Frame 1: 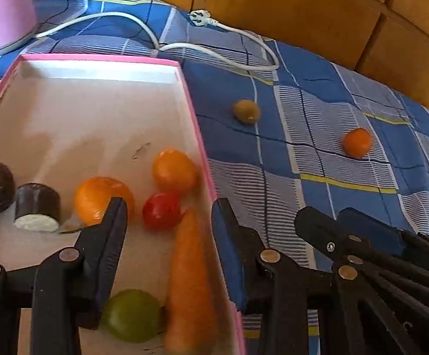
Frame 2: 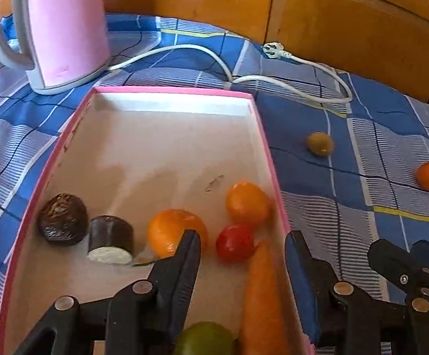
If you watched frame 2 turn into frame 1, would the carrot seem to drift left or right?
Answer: left
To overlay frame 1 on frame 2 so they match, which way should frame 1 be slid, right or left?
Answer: right
